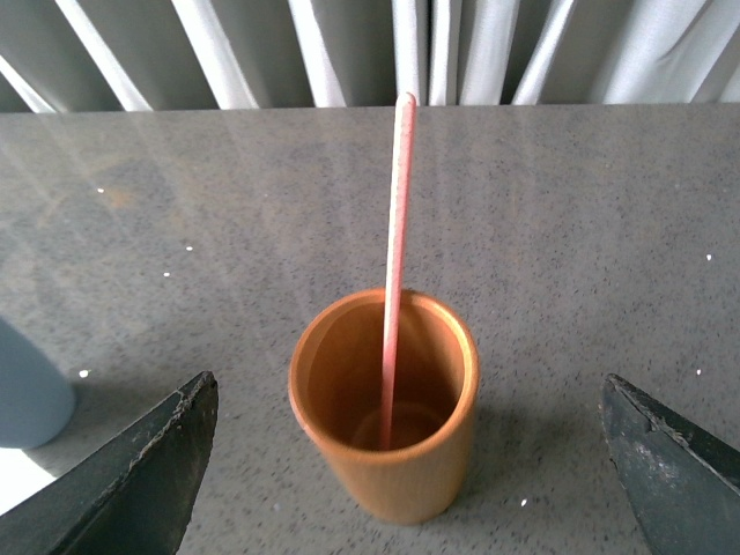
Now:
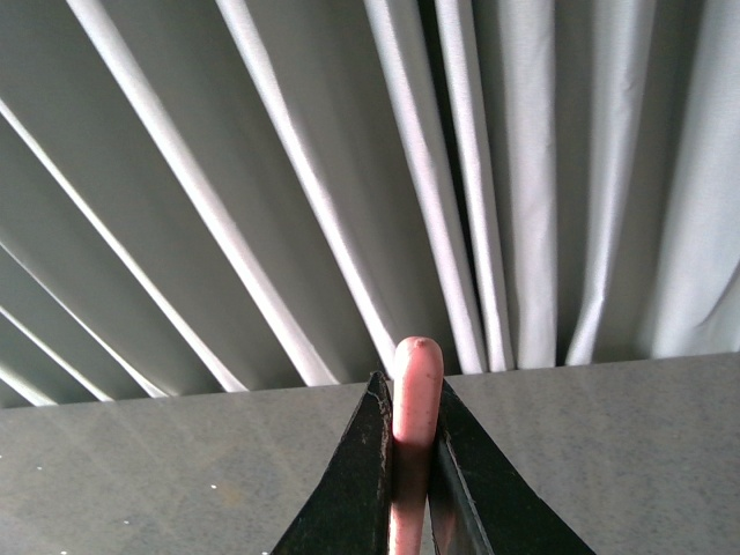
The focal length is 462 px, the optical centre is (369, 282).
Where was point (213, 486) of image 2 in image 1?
[100, 190]
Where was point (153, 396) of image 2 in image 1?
[36, 111]
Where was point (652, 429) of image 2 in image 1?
[586, 159]
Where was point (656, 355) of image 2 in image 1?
[607, 101]
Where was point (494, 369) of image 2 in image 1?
[433, 103]
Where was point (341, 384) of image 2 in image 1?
[260, 108]
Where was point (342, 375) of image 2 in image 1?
[264, 99]
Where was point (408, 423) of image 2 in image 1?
moved
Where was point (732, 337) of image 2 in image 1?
[690, 82]
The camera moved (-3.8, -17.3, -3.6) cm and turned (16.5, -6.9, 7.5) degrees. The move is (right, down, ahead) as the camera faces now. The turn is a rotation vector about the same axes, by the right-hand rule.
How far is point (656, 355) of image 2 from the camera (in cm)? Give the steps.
Match in image 1: (607, 101)
Lens distortion: small
Without the rotation = (607, 101) rotated by (-16.5, 6.9, -7.5) degrees = (642, 203)
Shift in y = 203 - 355 = -152 px
Pixels from centre = 203 - 282 = -79 px
Depth = (focal length × move down - pixels from centre × move ahead) / shift = (462 × (-17.3) - (-79) × (-3.6)) / (-152) = (-7992.6 - 284.4) / (-152) = -8277 / (-152) = 54.5 cm
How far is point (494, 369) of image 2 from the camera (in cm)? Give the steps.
Match in image 1: (433, 103)
Lens distortion: small
Without the rotation = (433, 103) rotated by (-16.5, 6.9, -7.5) degrees = (470, 232)
Shift in y = 232 - 369 = -137 px
Pixels from centre = 232 - 282 = -50 px
Depth = (focal length × move down - pixels from centre × move ahead) / shift = (462 × (-17.3) - (-50) × (-3.6)) / (-137) = (-7992.6 - 180) / (-137) = -8172.6 / (-137) = 59.7 cm
